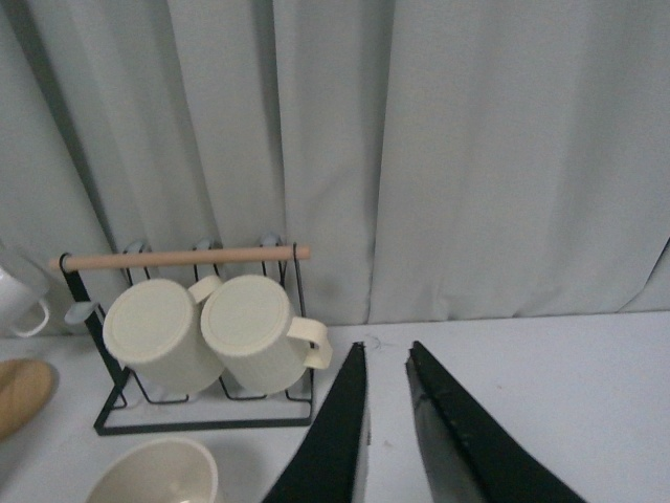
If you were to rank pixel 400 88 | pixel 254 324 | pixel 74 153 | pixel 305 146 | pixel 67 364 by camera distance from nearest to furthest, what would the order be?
pixel 254 324, pixel 400 88, pixel 305 146, pixel 74 153, pixel 67 364

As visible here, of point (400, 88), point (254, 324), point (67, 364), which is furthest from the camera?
point (67, 364)

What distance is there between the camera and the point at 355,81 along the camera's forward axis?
14.49 inches

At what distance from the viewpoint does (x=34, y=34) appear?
0.353m

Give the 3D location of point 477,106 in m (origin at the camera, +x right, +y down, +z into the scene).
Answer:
(0.128, -0.135, 0.373)

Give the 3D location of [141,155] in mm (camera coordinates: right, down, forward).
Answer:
(-179, -93, 384)

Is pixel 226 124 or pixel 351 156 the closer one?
pixel 226 124

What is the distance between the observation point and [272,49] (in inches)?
13.79

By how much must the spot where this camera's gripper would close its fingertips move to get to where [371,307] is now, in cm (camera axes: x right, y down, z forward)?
(3.7, 4.2, 43.1)

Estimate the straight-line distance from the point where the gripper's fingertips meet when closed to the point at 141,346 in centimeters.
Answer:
28.4

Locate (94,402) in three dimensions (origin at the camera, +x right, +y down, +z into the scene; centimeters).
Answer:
(-27.3, 16.6, 46.8)

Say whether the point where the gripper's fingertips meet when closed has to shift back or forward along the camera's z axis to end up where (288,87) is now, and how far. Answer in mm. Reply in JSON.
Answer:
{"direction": "forward", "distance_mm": 254}

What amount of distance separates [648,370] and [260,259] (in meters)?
0.462

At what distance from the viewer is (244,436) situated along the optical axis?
1.392ft

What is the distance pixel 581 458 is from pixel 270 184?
398 mm

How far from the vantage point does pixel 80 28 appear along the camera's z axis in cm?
32.0

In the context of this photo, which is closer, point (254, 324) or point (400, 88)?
point (254, 324)

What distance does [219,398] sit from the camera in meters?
0.456

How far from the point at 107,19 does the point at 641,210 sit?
1.752 ft

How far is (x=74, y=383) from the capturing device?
1.624ft

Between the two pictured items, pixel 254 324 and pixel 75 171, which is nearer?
pixel 254 324

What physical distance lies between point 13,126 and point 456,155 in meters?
0.410

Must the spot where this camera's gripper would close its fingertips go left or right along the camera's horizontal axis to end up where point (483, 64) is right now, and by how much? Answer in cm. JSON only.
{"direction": "right", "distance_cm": 11.8}

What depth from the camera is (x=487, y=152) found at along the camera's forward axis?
40.2 cm

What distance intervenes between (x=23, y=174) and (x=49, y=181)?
2.3cm

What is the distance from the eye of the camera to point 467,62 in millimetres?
349

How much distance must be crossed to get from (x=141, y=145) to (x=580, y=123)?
0.410 meters
